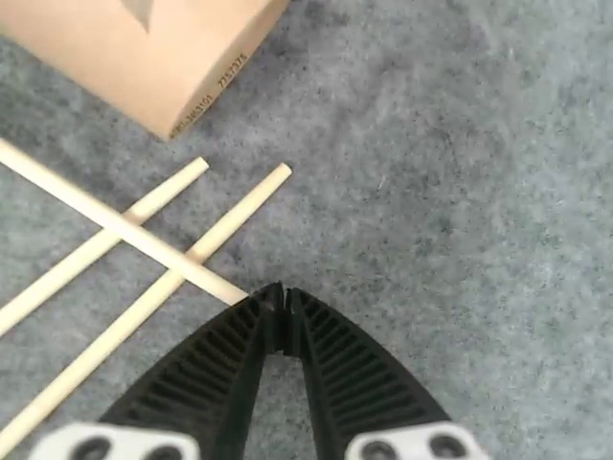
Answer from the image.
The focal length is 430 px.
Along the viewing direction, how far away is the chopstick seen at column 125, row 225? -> about 12.9 centimetres
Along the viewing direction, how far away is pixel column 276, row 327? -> about 12.1 centimetres
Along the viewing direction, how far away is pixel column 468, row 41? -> about 15.6 centimetres
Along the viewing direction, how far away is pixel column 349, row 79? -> about 14.8 centimetres
